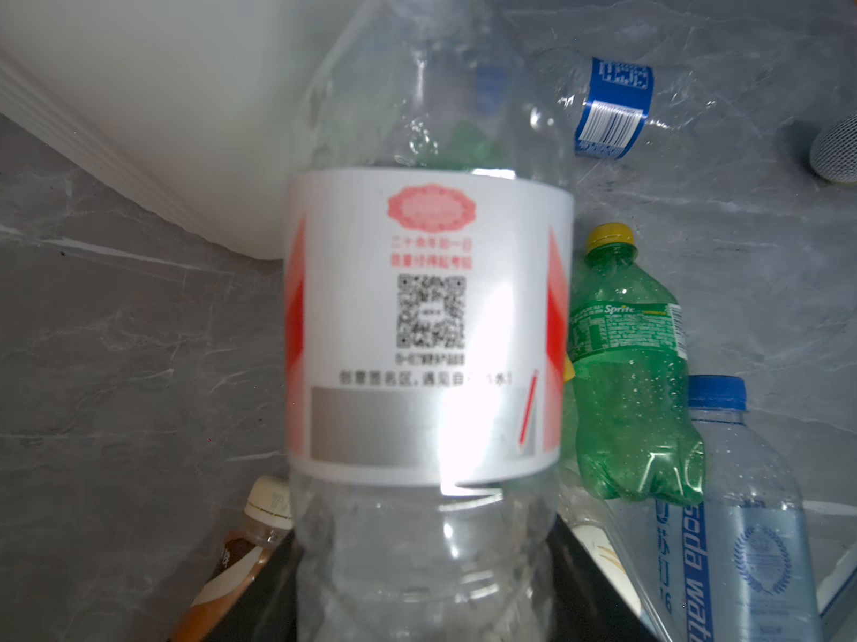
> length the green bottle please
About 156 millimetres
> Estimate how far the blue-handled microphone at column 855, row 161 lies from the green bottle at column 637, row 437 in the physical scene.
About 280 millimetres
